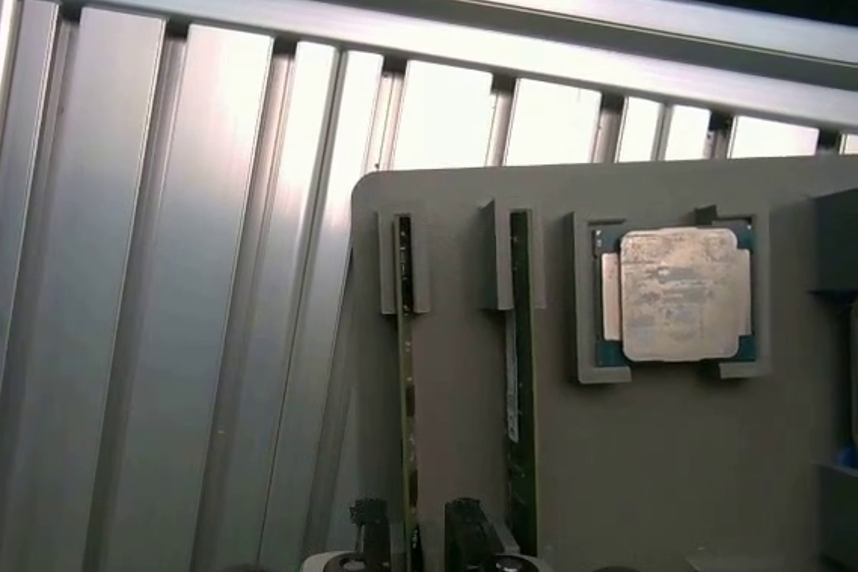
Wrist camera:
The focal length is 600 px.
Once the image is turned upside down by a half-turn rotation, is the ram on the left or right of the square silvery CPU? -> Right.
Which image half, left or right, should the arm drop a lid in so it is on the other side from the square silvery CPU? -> Left.
